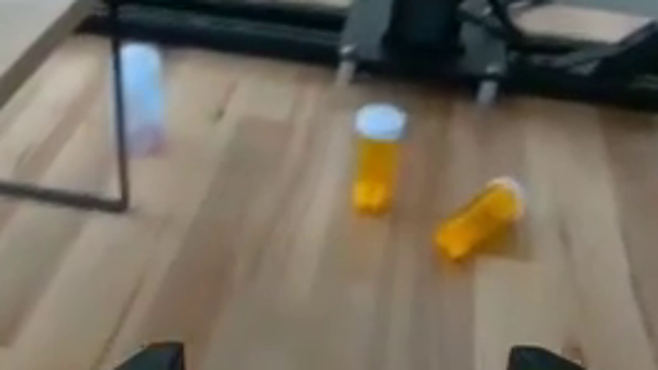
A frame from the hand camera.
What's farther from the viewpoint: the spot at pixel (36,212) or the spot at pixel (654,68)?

The spot at pixel (654,68) lies farther out.

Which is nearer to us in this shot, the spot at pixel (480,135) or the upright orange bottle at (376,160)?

Looks like the upright orange bottle at (376,160).

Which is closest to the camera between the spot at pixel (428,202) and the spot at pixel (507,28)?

That's the spot at pixel (428,202).

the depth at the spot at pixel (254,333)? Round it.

41 cm or so.

